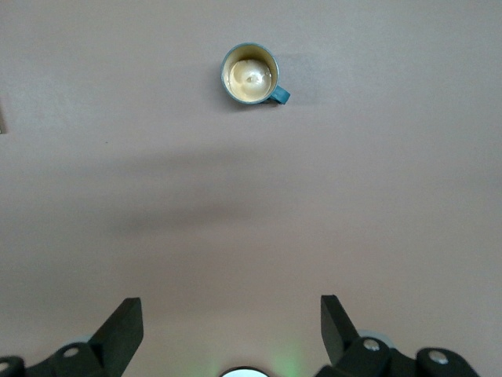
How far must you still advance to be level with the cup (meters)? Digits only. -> 0.373
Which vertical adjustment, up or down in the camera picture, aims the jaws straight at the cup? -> up
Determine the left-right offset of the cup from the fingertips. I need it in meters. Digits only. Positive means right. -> 0.009
